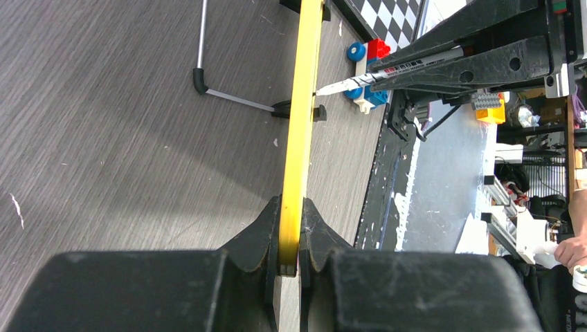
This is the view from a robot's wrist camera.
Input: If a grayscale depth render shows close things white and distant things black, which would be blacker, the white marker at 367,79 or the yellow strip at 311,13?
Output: The white marker
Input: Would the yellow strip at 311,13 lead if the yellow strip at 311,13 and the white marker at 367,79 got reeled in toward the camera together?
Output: Yes
